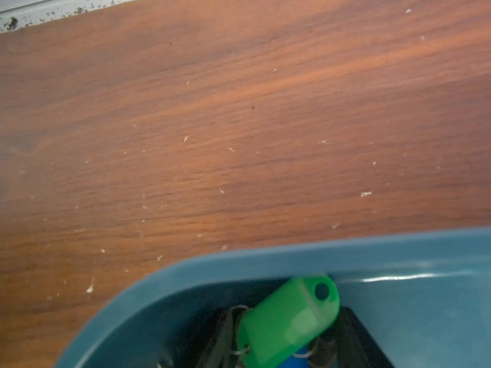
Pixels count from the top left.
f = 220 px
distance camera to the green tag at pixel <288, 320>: 8 cm
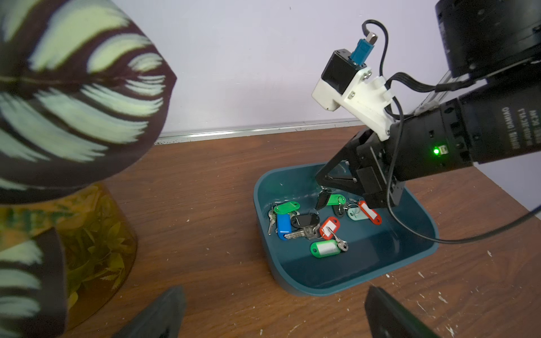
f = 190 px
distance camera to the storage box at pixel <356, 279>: 21 cm
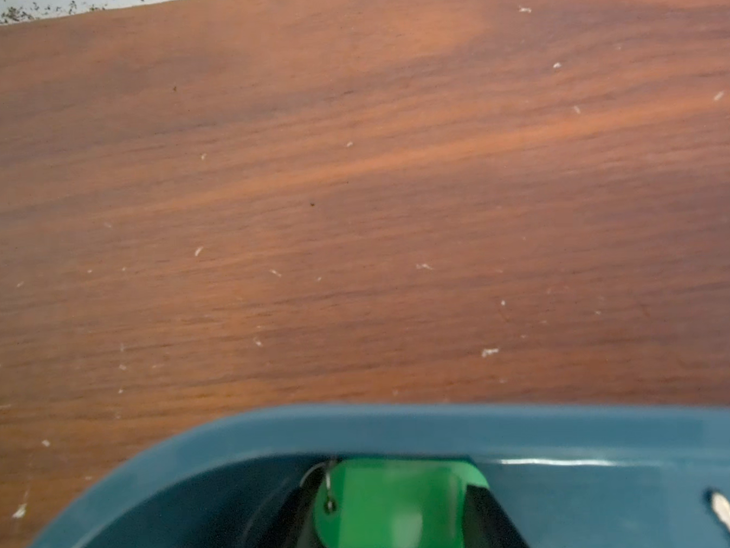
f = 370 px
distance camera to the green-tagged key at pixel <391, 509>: 8 cm
